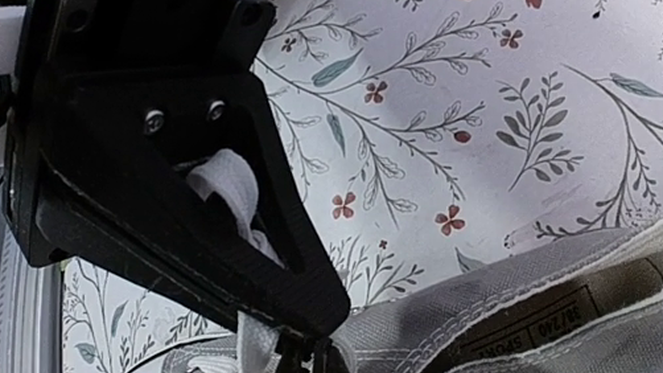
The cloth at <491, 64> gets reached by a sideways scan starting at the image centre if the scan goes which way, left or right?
right
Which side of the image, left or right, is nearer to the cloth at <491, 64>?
right
